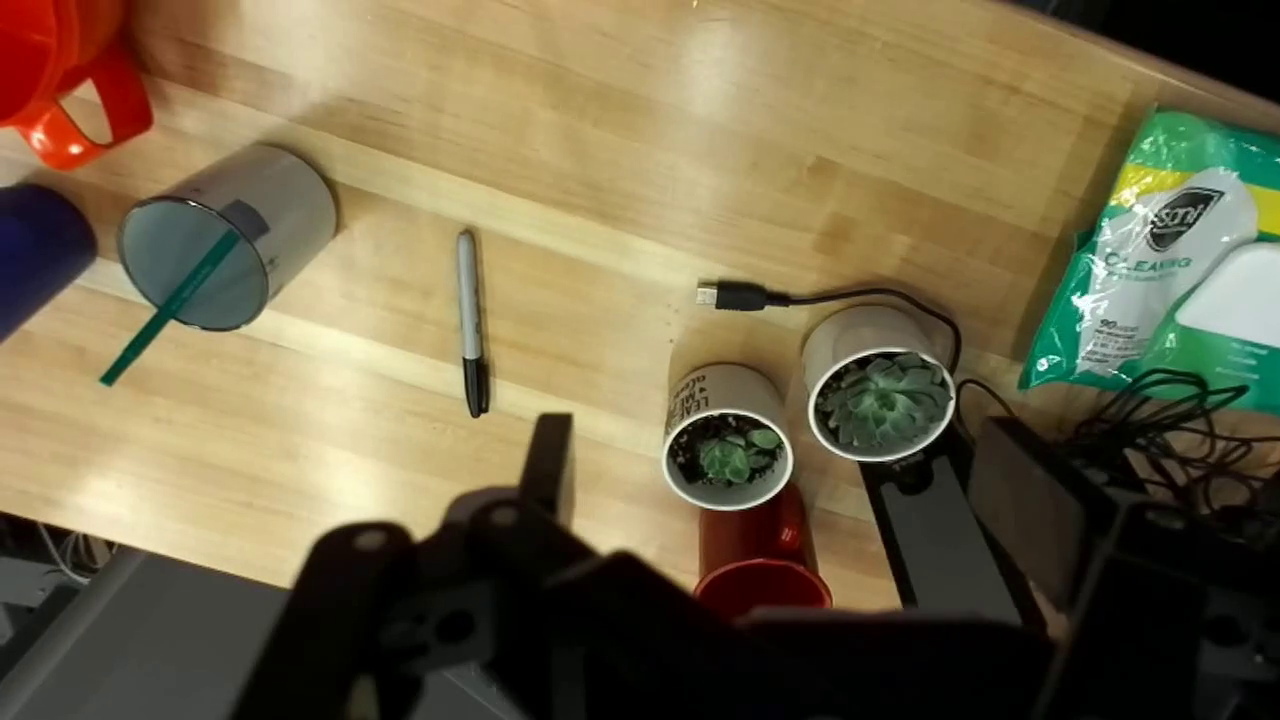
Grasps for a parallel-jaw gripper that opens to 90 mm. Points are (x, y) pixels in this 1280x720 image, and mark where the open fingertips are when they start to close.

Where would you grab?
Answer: [[656, 425], [796, 423]]

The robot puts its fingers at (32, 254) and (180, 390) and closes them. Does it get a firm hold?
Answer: No

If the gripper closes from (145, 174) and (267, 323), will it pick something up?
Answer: Yes

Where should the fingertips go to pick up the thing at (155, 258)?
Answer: [[136, 182], [272, 323]]

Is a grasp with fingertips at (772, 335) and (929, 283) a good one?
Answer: No

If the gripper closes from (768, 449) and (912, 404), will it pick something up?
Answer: No

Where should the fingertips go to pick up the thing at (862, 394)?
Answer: [[795, 394], [947, 349]]

